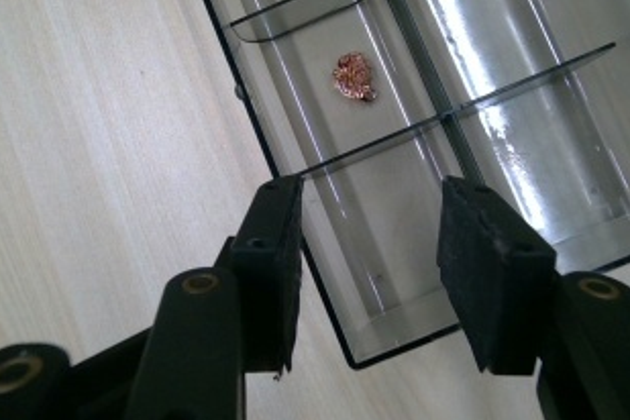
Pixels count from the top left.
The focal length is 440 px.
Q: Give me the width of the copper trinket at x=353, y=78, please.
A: 0.6in
